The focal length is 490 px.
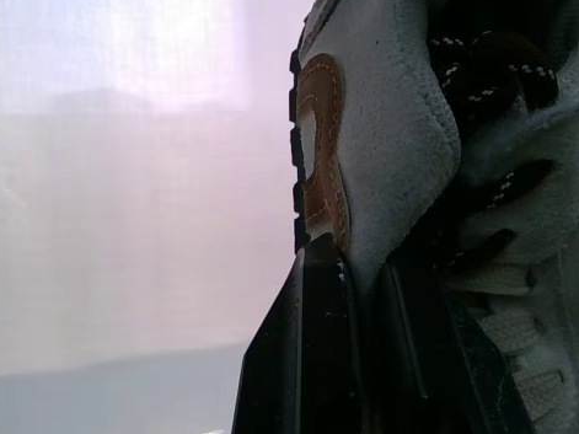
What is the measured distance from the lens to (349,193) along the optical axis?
84 millimetres

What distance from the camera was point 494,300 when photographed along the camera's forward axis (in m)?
0.089

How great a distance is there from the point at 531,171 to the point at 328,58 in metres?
0.044

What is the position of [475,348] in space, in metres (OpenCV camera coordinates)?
(0.025, 0.018, 0.065)

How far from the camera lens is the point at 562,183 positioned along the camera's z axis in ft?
0.243

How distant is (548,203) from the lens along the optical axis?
0.076 meters

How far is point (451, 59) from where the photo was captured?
0.076 meters

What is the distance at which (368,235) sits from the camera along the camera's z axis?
79 mm

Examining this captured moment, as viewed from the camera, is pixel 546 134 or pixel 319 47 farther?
pixel 319 47

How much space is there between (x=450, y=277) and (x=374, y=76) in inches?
1.49

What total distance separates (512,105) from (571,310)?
43 mm

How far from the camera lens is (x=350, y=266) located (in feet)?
0.266

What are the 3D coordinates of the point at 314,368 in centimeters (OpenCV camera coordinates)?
(0.3, 1.9, 6.2)

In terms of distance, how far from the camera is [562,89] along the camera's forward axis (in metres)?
0.072

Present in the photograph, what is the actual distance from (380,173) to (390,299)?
0.019 meters

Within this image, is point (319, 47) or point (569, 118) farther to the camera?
point (319, 47)

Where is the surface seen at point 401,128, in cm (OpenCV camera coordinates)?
(1.6, -1.3, 7.0)

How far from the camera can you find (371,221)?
0.078m

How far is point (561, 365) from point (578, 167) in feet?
0.136

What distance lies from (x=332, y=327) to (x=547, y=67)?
0.166 ft
